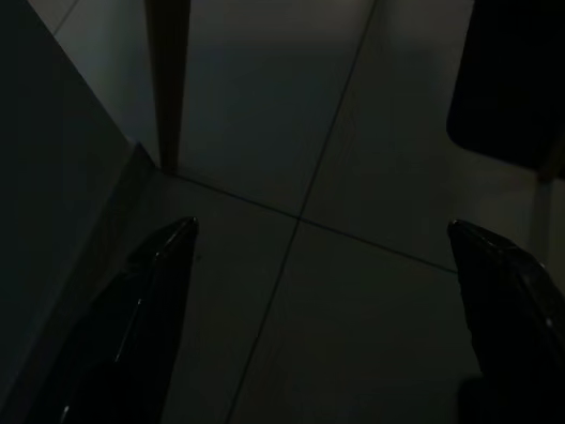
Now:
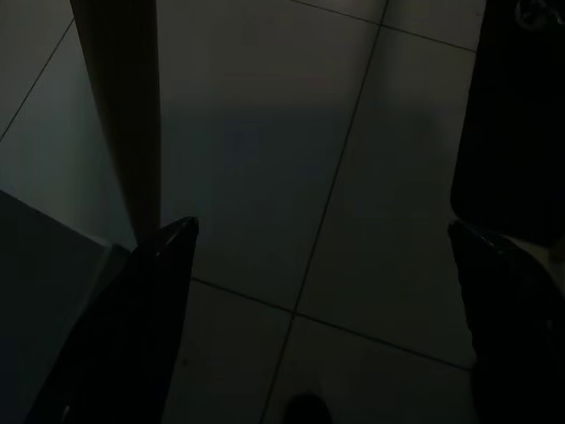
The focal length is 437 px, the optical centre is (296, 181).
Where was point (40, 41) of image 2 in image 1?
out of view
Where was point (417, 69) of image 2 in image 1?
[419, 13]
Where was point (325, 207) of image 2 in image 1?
[330, 130]
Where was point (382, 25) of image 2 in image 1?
out of view
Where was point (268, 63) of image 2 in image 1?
[281, 6]
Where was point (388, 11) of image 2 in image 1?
out of view
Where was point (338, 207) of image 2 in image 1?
[342, 130]
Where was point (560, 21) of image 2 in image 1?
out of view
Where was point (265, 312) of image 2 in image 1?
[273, 218]
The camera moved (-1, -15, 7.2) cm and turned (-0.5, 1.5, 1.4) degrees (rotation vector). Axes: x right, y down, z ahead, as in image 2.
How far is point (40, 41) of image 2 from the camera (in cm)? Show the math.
Match in image 1: out of view, so can't triangulate
Depth by eye ≈ 85.6 cm
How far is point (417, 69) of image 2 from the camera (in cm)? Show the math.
Match in image 1: (419, 13)
Lens distortion: small
With the camera's turn undone = (419, 13) rotated by (0.5, -1.5, -1.4) degrees = (403, 7)
Disparity in y = 7 - 69 = -62 px
Pixels from centre = 7 - 181 = -174 px
Depth = (focal length × move down - pixels from centre × move ahead) / disparity = (437 × (-15) - (-174) × 7.2) / (-62) = (-6555 - (-1252.8)) / (-62) = -5302.2 / (-62) = 85.5 cm
